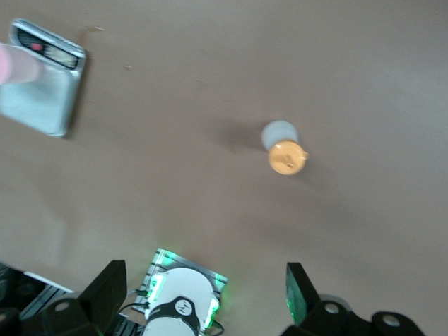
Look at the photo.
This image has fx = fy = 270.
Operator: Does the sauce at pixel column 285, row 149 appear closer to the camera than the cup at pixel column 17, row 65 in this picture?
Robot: Yes
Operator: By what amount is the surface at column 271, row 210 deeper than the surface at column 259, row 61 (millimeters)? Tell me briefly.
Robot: It's 96 mm farther away.
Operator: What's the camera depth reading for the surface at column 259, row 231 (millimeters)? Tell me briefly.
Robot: It's about 641 mm away.
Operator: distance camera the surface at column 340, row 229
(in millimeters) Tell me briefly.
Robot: Maybe 615 mm.
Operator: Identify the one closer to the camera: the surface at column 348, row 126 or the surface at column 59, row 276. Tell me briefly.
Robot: The surface at column 348, row 126, by the look of it.
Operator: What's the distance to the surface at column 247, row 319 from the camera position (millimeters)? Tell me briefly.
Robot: The camera is 732 mm from the surface at column 247, row 319.
